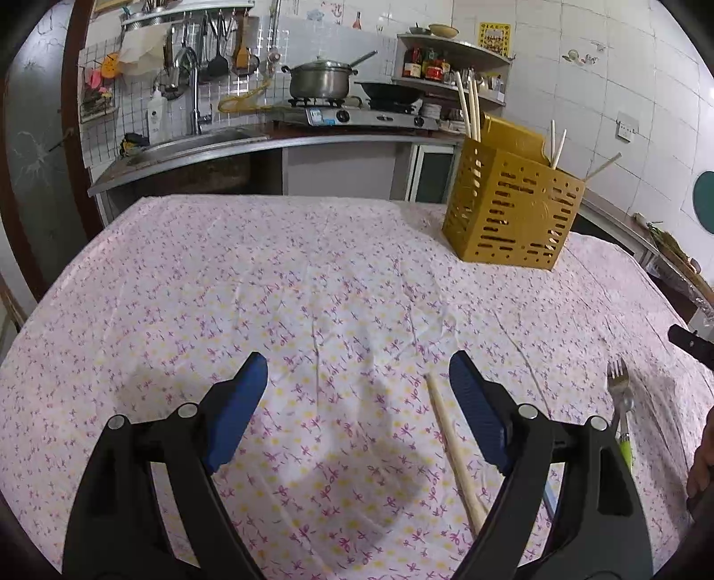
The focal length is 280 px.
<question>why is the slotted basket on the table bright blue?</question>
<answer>it's not blue, it's mustard yellow</answer>
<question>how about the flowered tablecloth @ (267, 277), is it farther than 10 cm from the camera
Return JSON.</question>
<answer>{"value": true}</answer>
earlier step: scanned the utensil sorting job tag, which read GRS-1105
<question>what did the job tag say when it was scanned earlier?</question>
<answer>the job tag read GRS-1105.</answer>
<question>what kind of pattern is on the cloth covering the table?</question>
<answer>it has lots of tiny pink flowers and yellow spots on a pale background.</answer>
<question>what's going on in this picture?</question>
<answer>a gripper is over a cloth-covered table with a few utensils and a slotted basket on it, with a kitchen counter, stove and hanging tools behind.</answer>
